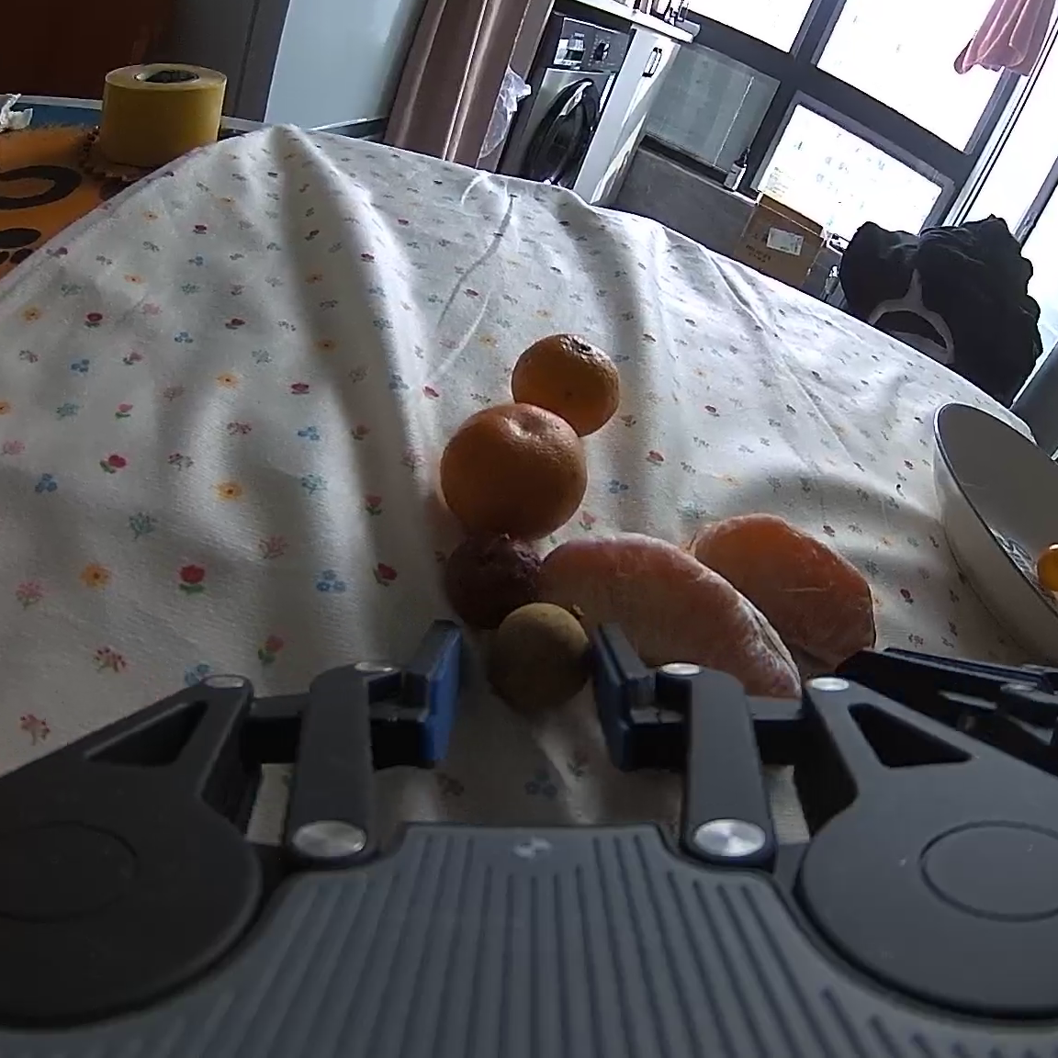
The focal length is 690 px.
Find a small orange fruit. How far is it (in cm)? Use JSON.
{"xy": [565, 376], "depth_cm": 23.8}
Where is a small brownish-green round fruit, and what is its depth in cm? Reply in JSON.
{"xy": [539, 649], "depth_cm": 15.2}
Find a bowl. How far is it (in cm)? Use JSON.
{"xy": [1008, 500], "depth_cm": 34.9}
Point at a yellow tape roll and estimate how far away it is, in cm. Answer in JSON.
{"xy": [162, 110], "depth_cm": 31.2}
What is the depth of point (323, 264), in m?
0.28
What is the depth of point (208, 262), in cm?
26.3
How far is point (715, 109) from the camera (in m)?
2.48
